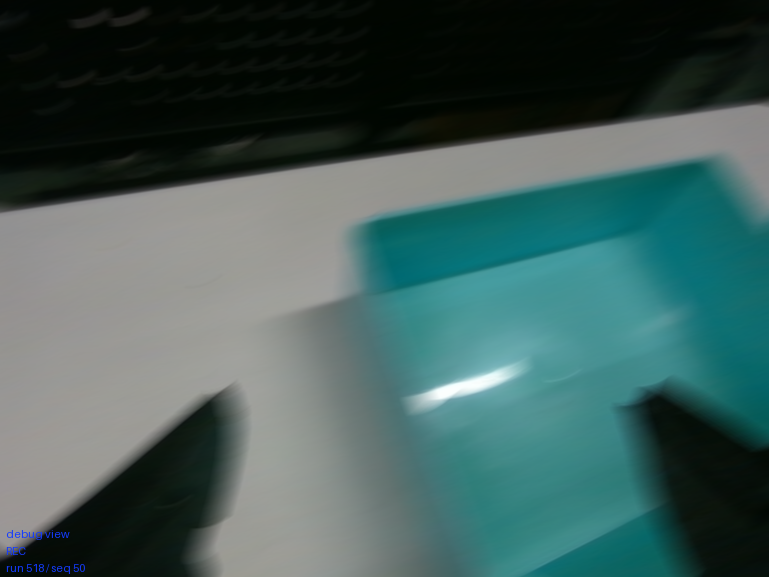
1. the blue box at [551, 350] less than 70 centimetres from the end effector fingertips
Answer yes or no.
yes
